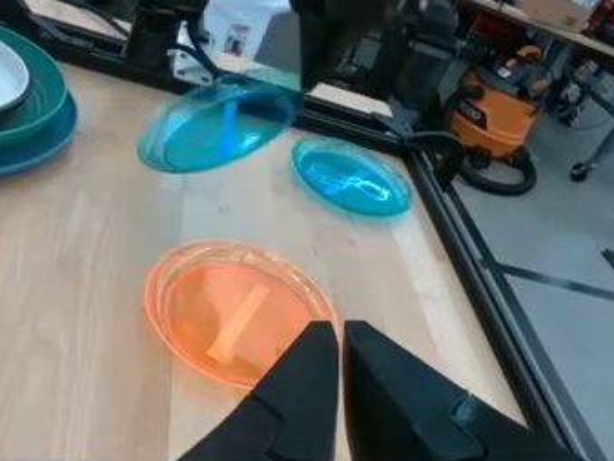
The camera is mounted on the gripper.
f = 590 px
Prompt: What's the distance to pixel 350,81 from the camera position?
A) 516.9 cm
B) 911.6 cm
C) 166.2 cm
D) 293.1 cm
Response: D) 293.1 cm

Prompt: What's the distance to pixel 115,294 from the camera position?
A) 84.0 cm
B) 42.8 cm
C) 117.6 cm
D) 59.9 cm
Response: B) 42.8 cm

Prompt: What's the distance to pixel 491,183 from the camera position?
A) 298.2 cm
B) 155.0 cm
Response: A) 298.2 cm

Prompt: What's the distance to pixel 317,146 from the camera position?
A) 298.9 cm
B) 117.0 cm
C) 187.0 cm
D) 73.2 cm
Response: D) 73.2 cm

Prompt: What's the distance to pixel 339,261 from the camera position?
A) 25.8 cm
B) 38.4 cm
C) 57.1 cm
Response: C) 57.1 cm

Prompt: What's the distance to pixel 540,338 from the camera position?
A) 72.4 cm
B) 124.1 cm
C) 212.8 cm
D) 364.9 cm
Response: C) 212.8 cm

